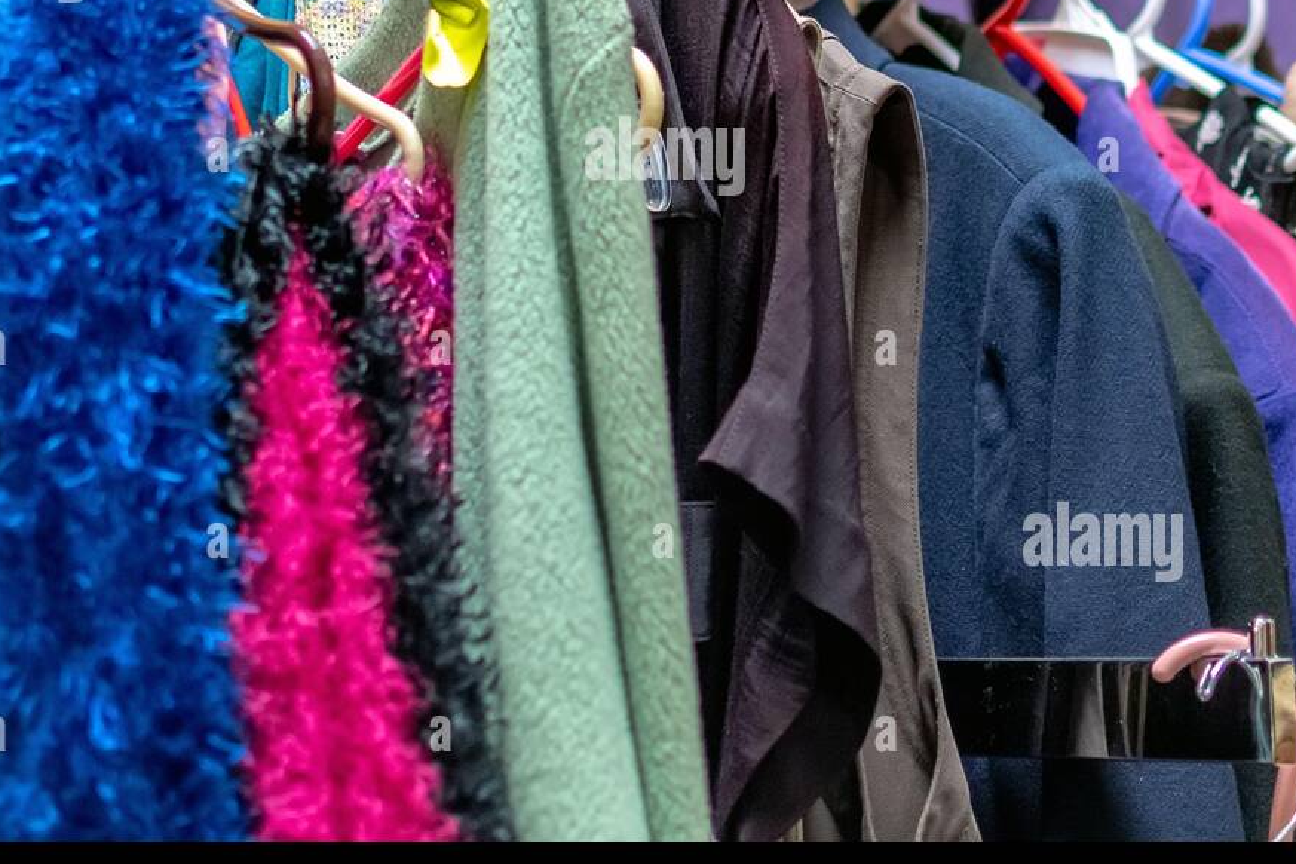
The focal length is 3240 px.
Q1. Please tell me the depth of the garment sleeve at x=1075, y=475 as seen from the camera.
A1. approx. 1.78 m

